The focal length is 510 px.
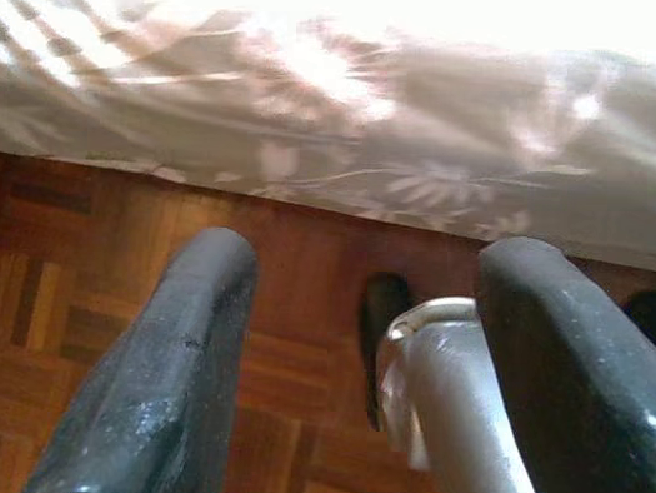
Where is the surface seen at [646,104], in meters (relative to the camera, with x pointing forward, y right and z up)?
(0.238, 0.154, 0.069)

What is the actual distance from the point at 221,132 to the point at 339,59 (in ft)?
0.305

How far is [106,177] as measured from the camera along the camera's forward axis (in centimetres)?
71.3

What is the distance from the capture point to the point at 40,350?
0.735 metres

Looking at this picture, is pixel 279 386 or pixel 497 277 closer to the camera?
pixel 497 277

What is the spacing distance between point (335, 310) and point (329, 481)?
0.241 meters

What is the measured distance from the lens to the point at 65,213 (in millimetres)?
724

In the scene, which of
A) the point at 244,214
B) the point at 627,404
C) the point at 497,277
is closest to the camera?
the point at 627,404

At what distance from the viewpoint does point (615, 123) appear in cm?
24.6

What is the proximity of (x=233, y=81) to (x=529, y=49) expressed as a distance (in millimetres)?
152

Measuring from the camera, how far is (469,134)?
26.8cm

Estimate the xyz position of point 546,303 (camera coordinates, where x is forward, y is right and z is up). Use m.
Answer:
(0.075, 0.033, -0.009)

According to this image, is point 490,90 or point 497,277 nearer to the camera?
point 497,277

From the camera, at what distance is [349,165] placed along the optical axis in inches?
12.62

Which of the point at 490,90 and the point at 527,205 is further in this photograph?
the point at 527,205

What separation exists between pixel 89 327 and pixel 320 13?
63.3 cm

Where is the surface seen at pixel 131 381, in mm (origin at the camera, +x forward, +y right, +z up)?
(59, -23, -16)

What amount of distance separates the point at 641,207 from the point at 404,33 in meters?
0.174

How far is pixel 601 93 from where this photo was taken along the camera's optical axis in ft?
0.784

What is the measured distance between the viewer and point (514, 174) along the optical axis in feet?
0.958

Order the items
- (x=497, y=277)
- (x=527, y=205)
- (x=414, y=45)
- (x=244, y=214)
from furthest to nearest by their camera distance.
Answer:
(x=244, y=214), (x=527, y=205), (x=414, y=45), (x=497, y=277)

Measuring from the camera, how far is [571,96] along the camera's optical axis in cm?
24.2

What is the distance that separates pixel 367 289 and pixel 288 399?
0.636ft
